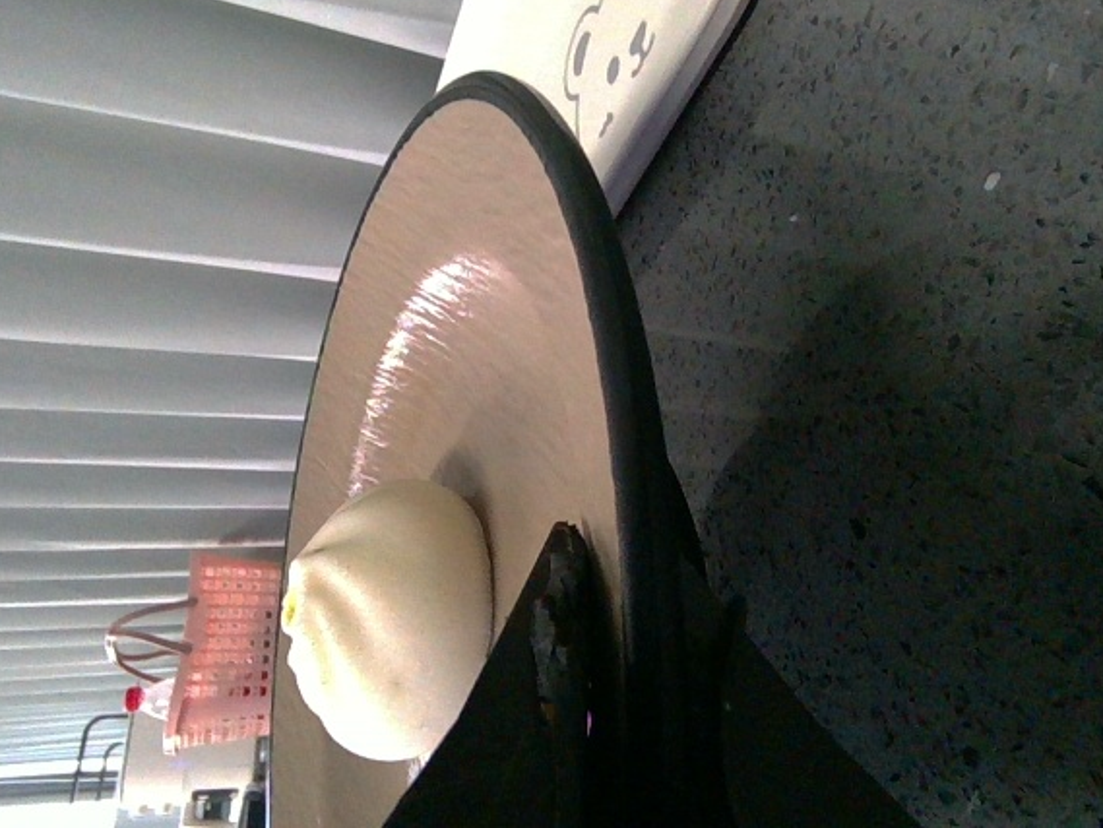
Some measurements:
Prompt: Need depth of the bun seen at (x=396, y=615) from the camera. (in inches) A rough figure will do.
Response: 6 in.

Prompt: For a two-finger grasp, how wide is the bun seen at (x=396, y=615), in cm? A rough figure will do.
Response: 4 cm.

